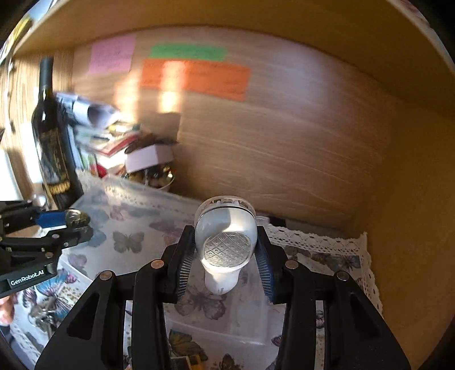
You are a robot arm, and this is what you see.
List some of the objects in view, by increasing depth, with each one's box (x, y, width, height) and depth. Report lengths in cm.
1. translucent plastic container: [165, 256, 104, 88]; 17.7 cm
2. green paper note: [150, 44, 76, 17]; 23.1 cm
3. orange paper note: [140, 59, 110, 42]; 25.1 cm
4. butterfly print cloth: [15, 177, 359, 193]; 26.1 cm
5. white small box: [125, 144, 48, 29]; 27.4 cm

